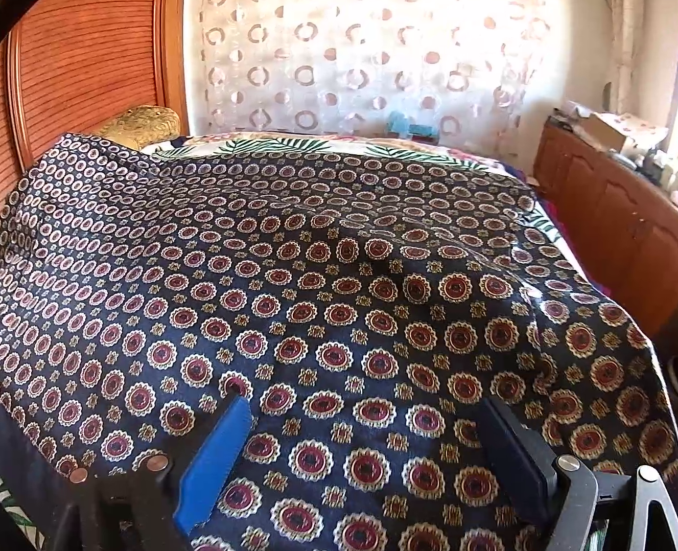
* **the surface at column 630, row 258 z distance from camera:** 0.89 meters
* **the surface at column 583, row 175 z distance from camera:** 1.24 meters
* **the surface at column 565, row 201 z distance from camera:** 1.42 meters
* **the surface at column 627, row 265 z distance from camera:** 0.91 meters
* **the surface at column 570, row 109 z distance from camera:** 1.36 meters
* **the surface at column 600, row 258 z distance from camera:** 1.11 meters
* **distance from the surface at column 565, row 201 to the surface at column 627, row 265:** 0.63 meters
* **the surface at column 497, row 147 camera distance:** 1.79 meters
